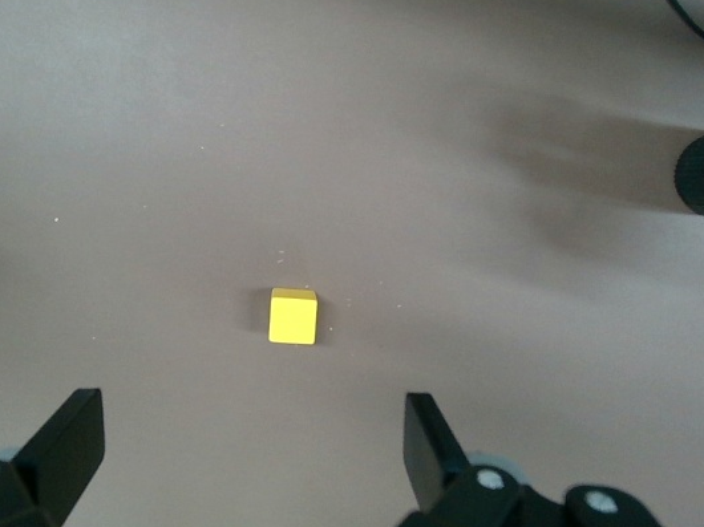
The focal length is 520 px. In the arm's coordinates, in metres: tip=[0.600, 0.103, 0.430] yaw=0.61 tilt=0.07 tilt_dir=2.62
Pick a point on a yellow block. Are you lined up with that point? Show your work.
Yellow block: pixel (294, 305)
Where the gripper would land: (291, 249)
Error right in the picture ≈ 0.003 m
Error up in the picture ≈ -0.056 m
Picture right, in the arm's axes = (cos(yaw), sin(yaw)) = (cos(0.61), sin(0.61)) = (0.820, 0.573)
Picture up, in the arm's axes = (-sin(yaw), cos(yaw)) = (-0.573, 0.820)
Move = error right × picture right + error up × picture up = 0.003 × (0.820, 0.573) + (-0.056) × (-0.573, 0.820) = (0.035, -0.044) m
Goal = tip + move = (0.600, 0.103) + (0.035, -0.044) = (0.635, 0.059) m
Length of the move = √(0.035² + (-0.044)²) = 0.056 m
Lined up (within 0.02 m)? 0.056 ≥ 0.02, so no
